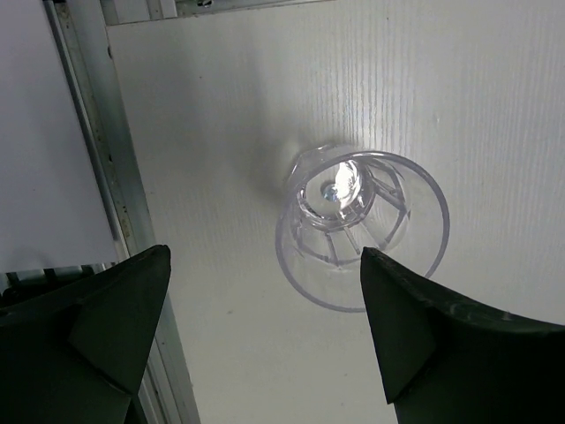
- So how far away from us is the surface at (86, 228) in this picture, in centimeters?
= 24.6
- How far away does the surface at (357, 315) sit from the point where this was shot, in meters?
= 0.285
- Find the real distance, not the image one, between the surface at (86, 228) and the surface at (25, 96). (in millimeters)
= 92
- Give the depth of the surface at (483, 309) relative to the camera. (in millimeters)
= 81
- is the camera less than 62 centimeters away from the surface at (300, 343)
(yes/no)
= Yes.
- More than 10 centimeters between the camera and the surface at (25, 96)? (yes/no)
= Yes.
